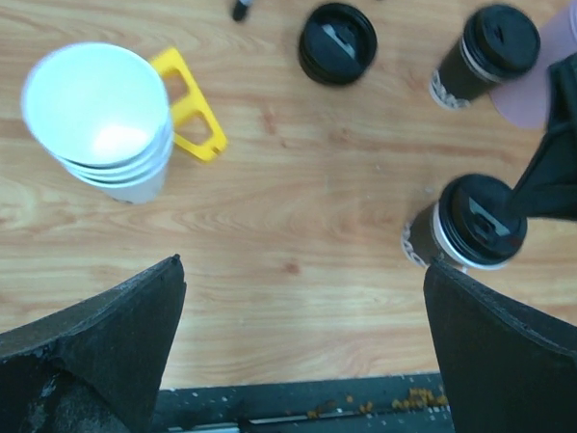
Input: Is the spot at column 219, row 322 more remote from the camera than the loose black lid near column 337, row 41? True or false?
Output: false
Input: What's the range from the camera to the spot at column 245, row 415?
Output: 42.2 cm
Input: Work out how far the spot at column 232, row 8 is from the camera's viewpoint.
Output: 50.3 cm
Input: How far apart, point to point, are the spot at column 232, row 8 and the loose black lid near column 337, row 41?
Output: 13.4 cm
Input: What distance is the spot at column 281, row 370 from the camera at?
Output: 42.4 cm
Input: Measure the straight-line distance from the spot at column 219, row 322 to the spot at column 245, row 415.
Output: 9.8 cm
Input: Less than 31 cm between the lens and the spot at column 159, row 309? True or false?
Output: true
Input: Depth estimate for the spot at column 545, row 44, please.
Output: 47.4 cm
